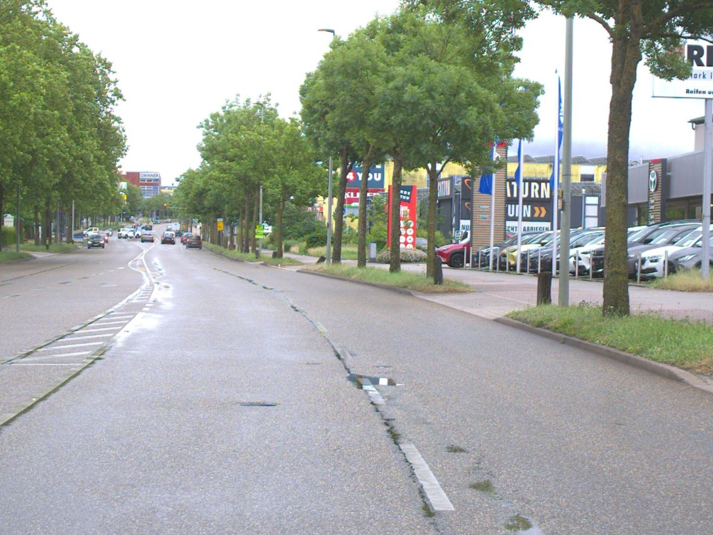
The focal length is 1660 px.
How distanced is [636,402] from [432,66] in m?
27.4

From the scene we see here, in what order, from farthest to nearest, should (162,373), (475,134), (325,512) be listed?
(475,134) > (162,373) > (325,512)

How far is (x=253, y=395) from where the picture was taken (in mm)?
16577

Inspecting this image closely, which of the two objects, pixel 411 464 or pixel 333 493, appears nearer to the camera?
pixel 333 493

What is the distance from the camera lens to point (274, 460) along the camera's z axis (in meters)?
11.9

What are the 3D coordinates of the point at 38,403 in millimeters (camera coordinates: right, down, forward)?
(-3046, 1290, 15799)

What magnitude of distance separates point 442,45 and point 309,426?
3343 centimetres

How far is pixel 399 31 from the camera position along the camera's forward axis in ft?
169

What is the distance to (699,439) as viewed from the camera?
43.0 feet

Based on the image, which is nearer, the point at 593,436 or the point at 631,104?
the point at 593,436

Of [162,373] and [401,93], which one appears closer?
[162,373]

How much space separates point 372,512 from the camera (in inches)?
376

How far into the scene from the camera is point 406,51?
5105cm

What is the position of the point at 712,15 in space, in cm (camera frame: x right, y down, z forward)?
(549, -385, 2570)

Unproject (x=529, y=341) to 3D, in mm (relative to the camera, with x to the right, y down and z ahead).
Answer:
(2624, 1120, 25302)

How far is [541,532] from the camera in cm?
918

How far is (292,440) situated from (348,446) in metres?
0.53

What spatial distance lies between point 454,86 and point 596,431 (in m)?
28.3

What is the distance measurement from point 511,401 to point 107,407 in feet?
12.7

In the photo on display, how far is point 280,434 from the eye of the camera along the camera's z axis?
13262 mm

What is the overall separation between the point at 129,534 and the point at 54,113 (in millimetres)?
67544

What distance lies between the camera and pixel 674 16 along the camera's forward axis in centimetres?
2509

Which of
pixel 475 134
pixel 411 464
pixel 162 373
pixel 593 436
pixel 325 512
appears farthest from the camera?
pixel 475 134
